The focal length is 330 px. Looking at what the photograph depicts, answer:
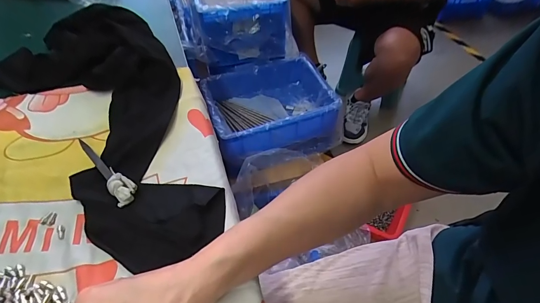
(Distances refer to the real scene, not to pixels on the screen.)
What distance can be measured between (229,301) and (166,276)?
0.227ft

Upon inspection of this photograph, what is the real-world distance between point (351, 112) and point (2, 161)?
115.3cm

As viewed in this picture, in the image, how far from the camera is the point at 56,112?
410mm

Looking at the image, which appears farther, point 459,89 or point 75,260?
point 75,260

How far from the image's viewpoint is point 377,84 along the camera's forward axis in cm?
109.6

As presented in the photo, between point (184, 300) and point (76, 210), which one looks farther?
point (76, 210)

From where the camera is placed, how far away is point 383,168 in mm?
305

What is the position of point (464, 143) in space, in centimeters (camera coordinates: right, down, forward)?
(14.0, -0.5, 23.5)

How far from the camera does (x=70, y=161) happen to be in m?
0.351

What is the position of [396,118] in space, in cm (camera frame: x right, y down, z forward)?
(59.2, -15.3, 152.8)

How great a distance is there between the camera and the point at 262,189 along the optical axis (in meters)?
1.085

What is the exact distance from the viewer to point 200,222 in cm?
29.9

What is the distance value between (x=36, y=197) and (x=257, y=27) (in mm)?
922

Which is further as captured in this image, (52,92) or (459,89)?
(52,92)

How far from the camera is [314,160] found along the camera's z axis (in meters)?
1.114

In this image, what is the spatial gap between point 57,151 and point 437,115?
388 mm

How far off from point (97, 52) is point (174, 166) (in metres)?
0.212

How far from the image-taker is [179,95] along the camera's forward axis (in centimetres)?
42.2

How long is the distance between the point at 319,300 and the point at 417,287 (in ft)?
0.417

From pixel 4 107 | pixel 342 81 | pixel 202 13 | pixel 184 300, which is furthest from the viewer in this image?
pixel 342 81

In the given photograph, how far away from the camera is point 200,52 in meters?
1.131

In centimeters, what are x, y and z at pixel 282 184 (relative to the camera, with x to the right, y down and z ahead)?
(4.2, 11.4, 112.0)

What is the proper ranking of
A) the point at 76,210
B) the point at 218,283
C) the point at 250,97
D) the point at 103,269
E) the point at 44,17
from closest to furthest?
the point at 218,283 < the point at 103,269 < the point at 76,210 < the point at 44,17 < the point at 250,97
